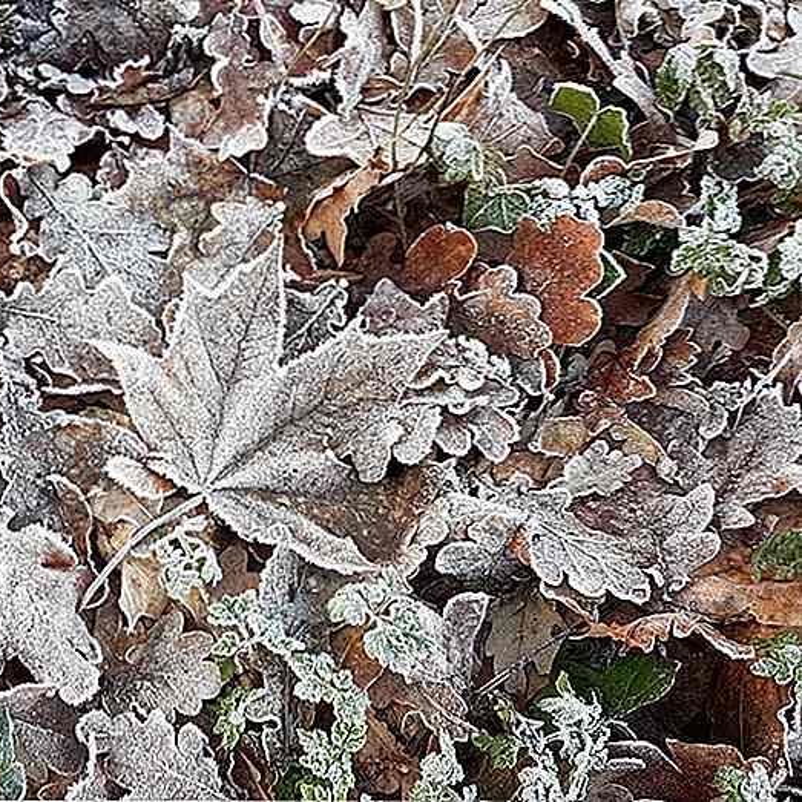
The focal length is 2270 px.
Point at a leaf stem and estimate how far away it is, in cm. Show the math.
Pixel: (138, 542)
Endpoints: (80, 608), (203, 494)
Size in pixels = √((203 - 80)² + (608 - 494)²) = 168 px
True size ≈ 5.4 cm
Depth = focal length × true size / size in pixels = 2270 × 5.4 / 168 = 73.0 cm
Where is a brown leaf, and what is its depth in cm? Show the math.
Pixel: (562, 275)
Endpoints: (554, 221), (580, 344)
Size in pixels = √((580 - 554)² + (344 - 221)²) = 126 px
True size ≈ 4.3 cm
Depth = focal length × true size / size in pixels = 2270 × 4.3 / 126 = 77.5 cm
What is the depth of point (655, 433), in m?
0.79
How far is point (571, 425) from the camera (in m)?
0.79
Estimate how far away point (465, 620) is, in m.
0.75
